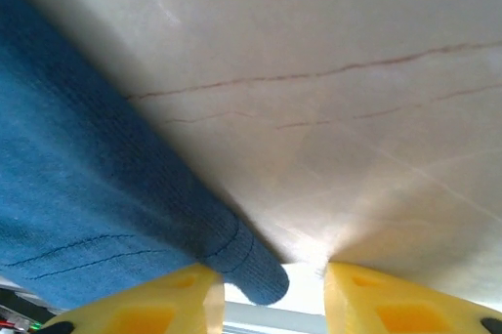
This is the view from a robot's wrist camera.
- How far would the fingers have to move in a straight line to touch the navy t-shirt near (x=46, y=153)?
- My estimate: 0.057m.
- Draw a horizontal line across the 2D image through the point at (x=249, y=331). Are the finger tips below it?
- No.
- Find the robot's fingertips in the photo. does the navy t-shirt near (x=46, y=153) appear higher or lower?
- In the photo, the navy t-shirt near (x=46, y=153) appears higher than the robot's fingertips.
